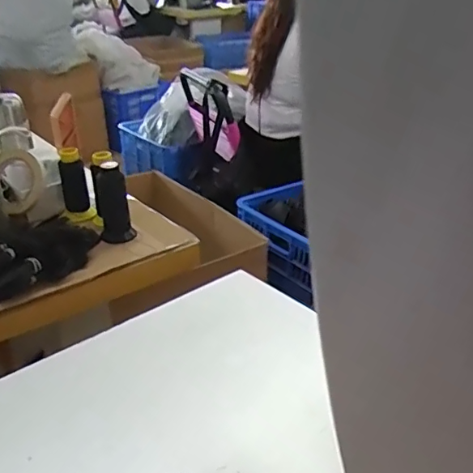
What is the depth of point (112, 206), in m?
0.823
